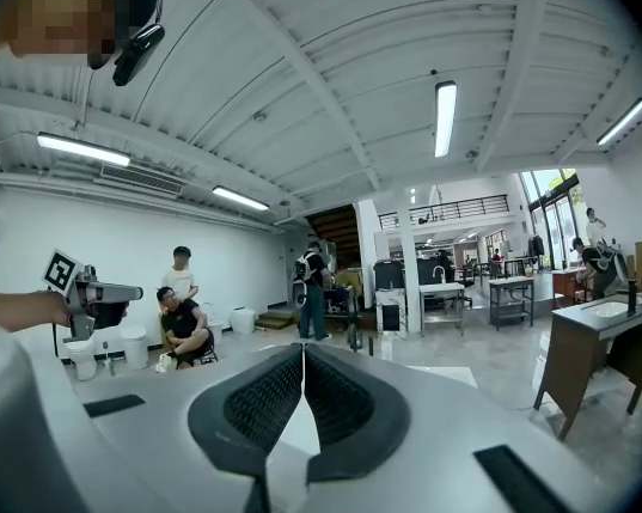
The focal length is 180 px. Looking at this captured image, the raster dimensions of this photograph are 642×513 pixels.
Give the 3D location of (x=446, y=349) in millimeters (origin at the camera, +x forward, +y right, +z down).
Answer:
(2047, 1722, 1252)

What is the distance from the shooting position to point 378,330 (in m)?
2.775

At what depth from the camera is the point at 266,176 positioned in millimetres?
2809

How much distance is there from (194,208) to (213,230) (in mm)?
867

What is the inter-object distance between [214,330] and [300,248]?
354.9 centimetres

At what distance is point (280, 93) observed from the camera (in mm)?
1345

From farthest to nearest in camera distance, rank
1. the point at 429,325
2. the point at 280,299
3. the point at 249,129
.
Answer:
the point at 280,299 > the point at 429,325 > the point at 249,129

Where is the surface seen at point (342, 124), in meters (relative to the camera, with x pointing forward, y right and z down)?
(1.685, 0.253, -1.409)

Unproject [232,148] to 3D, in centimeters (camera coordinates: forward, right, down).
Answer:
(200.5, -114.9, -143.7)

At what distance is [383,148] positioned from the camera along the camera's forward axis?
2340mm

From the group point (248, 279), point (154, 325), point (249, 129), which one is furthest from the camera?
point (248, 279)

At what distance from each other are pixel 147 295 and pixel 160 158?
2238 mm

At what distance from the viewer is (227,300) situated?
3.662 metres

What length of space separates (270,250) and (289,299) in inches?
66.34

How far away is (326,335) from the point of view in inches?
122.85

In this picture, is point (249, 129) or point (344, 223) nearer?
point (249, 129)

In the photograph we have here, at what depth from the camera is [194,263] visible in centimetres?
308.8

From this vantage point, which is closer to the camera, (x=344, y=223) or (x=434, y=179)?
(x=434, y=179)

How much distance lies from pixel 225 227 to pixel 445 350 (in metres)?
4.720

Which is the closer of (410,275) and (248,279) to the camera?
(410,275)

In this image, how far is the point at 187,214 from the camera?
2913mm

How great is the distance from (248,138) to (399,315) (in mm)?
3278

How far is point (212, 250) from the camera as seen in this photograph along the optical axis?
3.480 metres
